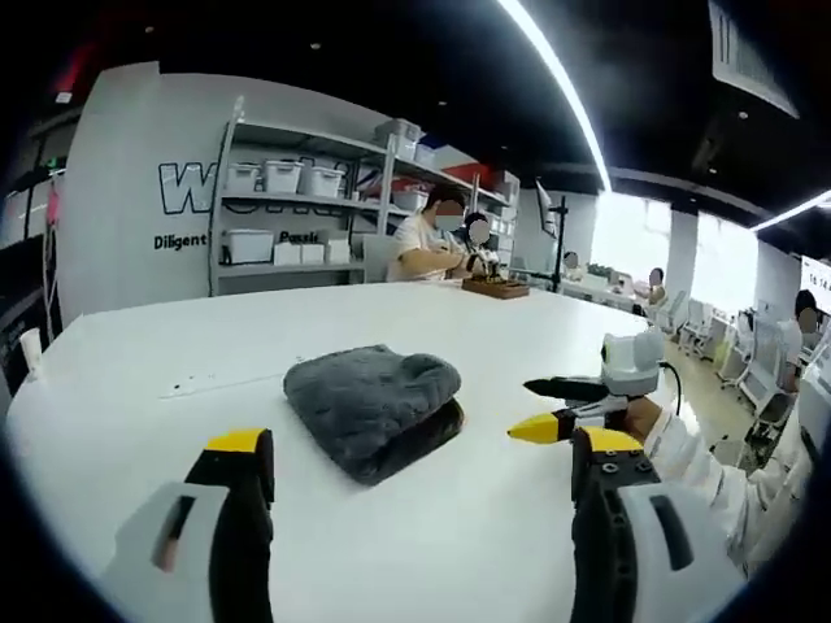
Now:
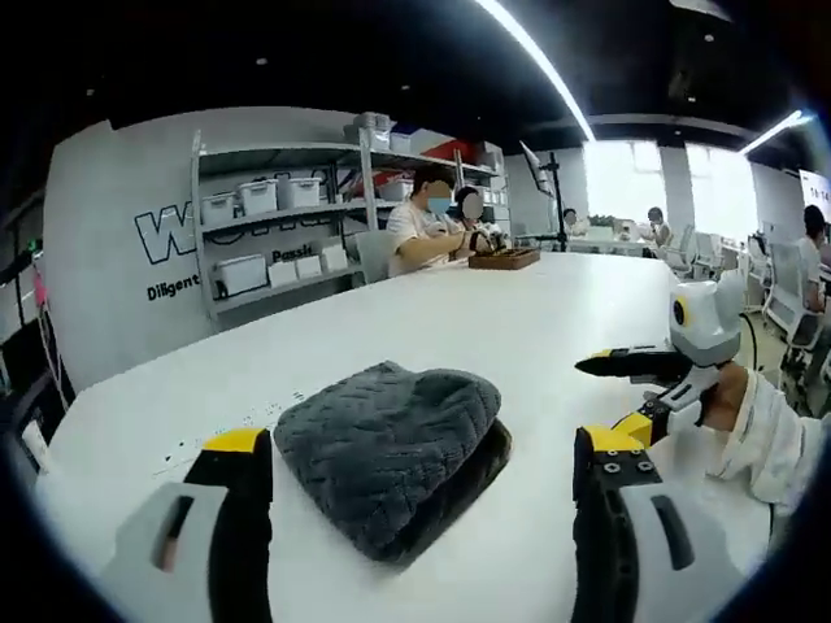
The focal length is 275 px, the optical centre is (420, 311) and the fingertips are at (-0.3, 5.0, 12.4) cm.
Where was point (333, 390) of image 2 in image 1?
[338, 355]
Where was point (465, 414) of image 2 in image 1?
[434, 385]
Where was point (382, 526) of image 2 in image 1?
[364, 443]
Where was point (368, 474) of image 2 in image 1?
[362, 407]
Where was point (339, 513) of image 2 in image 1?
[335, 431]
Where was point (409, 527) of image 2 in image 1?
[384, 449]
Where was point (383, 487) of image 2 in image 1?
[372, 416]
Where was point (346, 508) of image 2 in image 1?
[341, 427]
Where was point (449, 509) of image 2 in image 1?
[410, 450]
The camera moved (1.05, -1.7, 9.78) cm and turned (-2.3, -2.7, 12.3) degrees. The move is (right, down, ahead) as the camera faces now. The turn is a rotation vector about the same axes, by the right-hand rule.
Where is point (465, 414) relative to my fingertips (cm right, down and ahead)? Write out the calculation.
In image 1: (434, 385)
Lens distortion: too large to triangulate
Depth ≈ 19.6 cm
Right of the camera ≈ 3.4 cm
Down from the camera ≈ 7.8 cm
Offset = (right, down, depth) - fingertips = (3.4, 7.8, 19.6) - (-0.3, 5.0, 12.4) = (3.7, 2.8, 7.2) cm
If I closed now, would that point be between the fingertips? no
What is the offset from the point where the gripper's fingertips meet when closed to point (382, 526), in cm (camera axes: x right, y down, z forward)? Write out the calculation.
In image 1: (364, 443)
Lens distortion: too large to triangulate
Depth ≈ 12.9 cm
Right of the camera ≈ -2.3 cm
Down from the camera ≈ 13.1 cm
Offset = (right, down, depth) - fingertips = (-2.3, 13.1, 12.9) - (-0.3, 5.0, 12.4) = (-2.0, 8.1, 0.5) cm
If I closed now, would that point be between the fingertips? no
